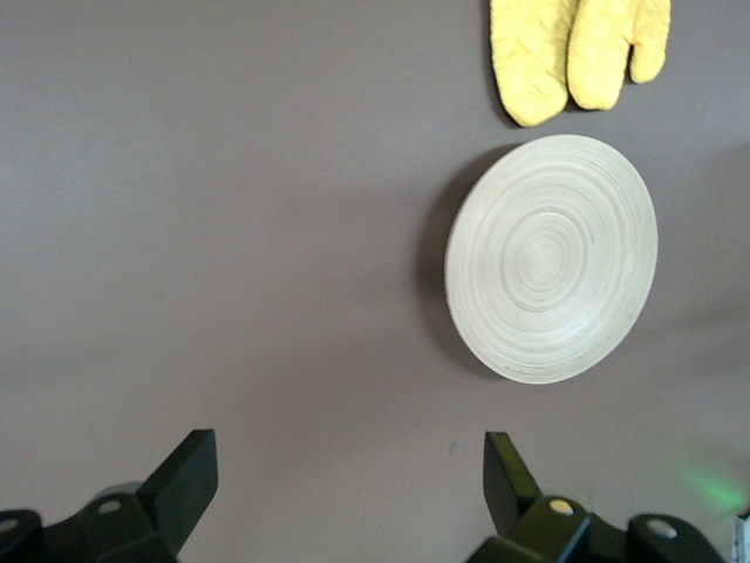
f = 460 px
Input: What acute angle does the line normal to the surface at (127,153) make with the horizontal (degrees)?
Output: 90°
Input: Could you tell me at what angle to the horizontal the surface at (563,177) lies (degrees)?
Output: 18°
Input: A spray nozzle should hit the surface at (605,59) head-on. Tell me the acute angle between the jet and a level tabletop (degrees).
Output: 76°
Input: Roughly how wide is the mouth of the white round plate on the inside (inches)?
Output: 11 in
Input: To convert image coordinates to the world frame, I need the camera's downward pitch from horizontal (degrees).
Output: 69°
